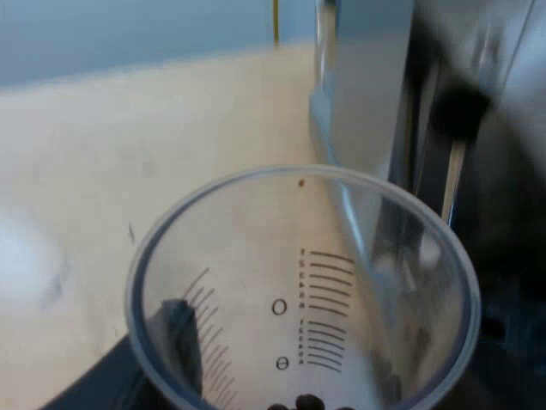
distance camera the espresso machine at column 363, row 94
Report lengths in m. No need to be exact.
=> That's 0.31 m.
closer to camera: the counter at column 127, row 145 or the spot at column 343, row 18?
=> It looks like the spot at column 343, row 18 is nearer.
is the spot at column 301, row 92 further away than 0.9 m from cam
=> nope
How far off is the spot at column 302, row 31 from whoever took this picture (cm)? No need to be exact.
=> That's 109 cm.
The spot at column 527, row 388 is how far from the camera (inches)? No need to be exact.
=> It's about 3 in away.
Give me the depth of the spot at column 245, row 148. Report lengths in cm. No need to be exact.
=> I'd say 48 cm.
